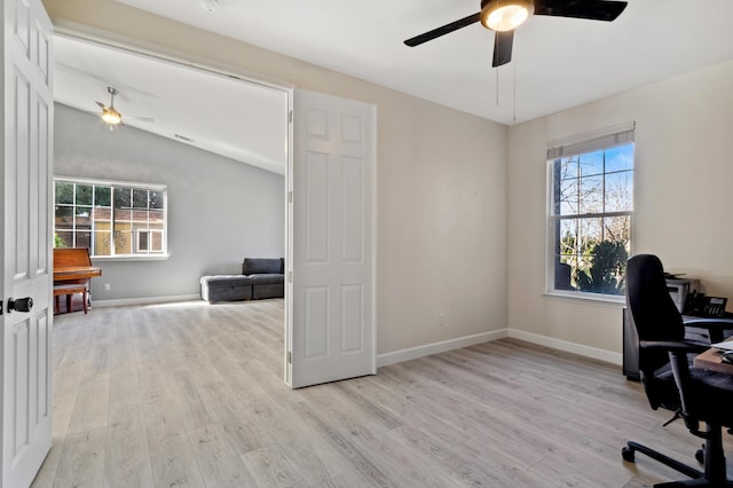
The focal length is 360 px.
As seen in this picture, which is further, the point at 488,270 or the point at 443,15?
the point at 488,270

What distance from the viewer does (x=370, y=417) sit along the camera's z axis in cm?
250

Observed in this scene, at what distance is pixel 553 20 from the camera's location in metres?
2.44

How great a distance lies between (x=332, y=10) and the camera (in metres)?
2.43

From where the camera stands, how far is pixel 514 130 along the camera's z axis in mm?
4625

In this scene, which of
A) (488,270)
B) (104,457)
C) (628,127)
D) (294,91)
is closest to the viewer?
(104,457)

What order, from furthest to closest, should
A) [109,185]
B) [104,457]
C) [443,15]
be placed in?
[109,185] → [443,15] → [104,457]

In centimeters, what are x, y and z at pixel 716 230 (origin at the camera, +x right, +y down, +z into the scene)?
(294, -11, 301)

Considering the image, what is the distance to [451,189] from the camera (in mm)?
4145

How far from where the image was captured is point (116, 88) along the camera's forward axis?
5148mm

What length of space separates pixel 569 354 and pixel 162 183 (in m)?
7.73

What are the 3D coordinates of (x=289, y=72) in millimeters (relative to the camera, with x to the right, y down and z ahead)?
(-658, -1457, 3043)

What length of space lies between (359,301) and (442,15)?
2.34 metres

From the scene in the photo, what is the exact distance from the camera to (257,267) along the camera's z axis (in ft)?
26.3

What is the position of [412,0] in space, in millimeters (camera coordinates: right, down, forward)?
(299, -1569, 2307)

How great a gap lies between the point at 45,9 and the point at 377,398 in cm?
328

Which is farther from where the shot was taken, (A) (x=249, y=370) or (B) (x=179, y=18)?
(A) (x=249, y=370)

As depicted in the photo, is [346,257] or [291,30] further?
[346,257]

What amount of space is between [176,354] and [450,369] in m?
2.91

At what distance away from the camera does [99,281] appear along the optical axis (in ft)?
22.0

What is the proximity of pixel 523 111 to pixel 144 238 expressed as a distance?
7259 millimetres

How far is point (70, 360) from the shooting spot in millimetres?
3639

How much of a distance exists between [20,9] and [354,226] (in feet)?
7.85
